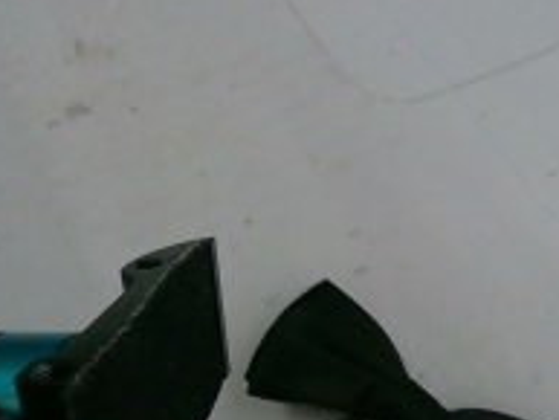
- point column 73, row 302 z distance from camera: 224 millimetres
- distance camera to point column 56, row 236: 237 millimetres
- depth at point column 88, row 241: 235 millimetres
